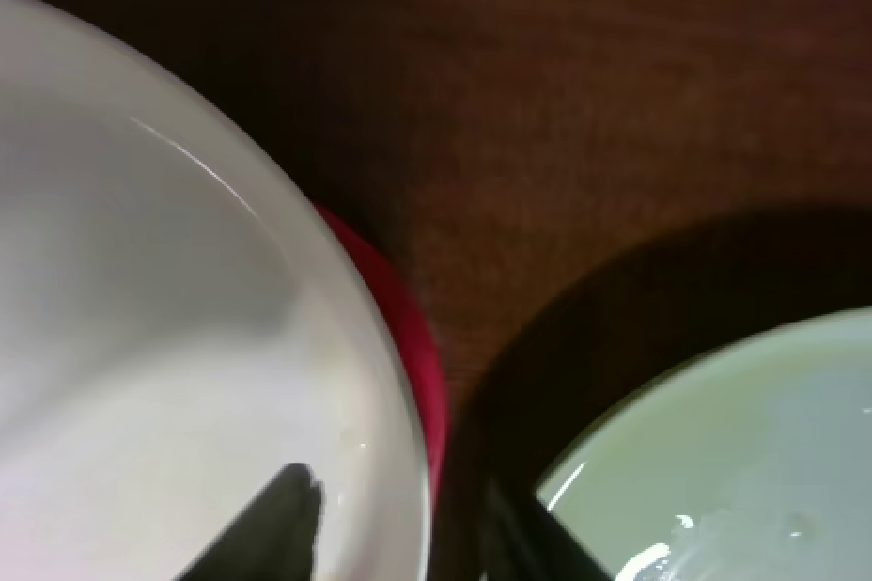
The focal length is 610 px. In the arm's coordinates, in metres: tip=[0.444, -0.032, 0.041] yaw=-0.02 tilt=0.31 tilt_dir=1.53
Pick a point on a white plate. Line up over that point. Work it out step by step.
White plate: at (109, 337)
Going straight down, the gripper lands at: (393, 444)
Offset right in the image ≈ -0.060 m
Offset up in the image ≈ 0.017 m
Image right, in the arm's axes = (cos(yaw), sin(yaw)) = (cos(-0.02), sin(-0.02)) = (1.000, -0.020)
Image up, in the arm's axes = (-sin(yaw), cos(yaw)) = (0.020, 1.000)
Move = offset right × image right + offset up × image up = -0.060 × (1.000, -0.020) + 0.017 × (0.020, 1.000) = (-0.060, 0.018) m
Target = tip + move = (0.444, -0.032) + (-0.060, 0.018) = (0.384, -0.014) m
Length of the move = √((-0.060)² + 0.018²) = 0.063 m
Lined up before moving (within 0.02 m)? 0.063 ≥ 0.02, so no
